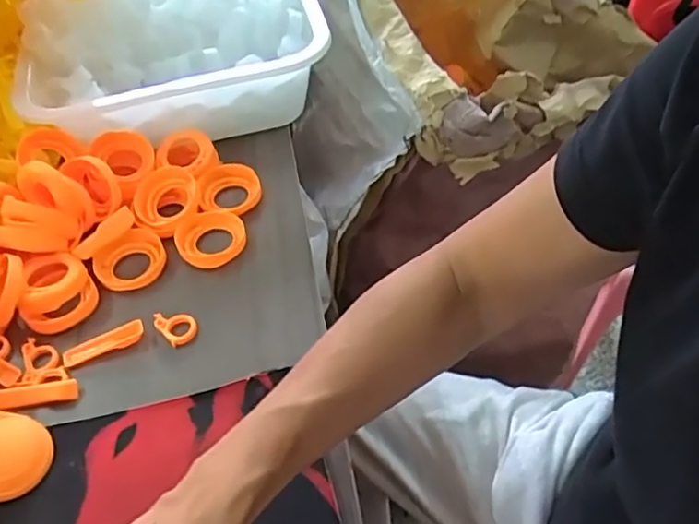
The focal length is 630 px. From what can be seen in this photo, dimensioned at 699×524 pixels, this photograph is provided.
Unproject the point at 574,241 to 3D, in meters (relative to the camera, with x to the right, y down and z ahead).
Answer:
(0.117, -0.011, 0.328)

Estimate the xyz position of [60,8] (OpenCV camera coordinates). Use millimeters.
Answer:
(-279, -245, 607)

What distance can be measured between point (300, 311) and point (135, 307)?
0.132m

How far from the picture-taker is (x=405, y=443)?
53.3 centimetres

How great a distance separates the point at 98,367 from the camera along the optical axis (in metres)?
0.469

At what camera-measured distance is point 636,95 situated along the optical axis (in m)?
0.289

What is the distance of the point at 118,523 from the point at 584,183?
333 millimetres

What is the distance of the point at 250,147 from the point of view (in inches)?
24.60

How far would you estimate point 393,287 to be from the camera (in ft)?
1.250

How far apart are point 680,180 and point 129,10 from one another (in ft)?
1.777

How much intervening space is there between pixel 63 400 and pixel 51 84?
0.319m

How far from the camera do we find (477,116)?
0.616 meters

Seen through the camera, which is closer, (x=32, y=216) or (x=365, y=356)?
(x=365, y=356)

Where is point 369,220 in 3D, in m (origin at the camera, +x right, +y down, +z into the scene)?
(0.023, -0.048, 0.725)

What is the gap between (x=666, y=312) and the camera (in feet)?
0.929

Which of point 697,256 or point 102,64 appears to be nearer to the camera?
point 697,256

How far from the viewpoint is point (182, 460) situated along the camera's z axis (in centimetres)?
41.0

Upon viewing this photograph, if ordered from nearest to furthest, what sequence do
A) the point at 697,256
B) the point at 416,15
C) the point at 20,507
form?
the point at 697,256, the point at 20,507, the point at 416,15

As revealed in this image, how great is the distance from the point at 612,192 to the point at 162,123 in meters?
0.425

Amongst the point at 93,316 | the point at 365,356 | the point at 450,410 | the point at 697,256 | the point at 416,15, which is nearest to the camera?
the point at 697,256

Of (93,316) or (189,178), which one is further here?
(189,178)

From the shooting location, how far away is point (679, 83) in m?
0.256

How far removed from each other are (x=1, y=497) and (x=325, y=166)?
0.545 m
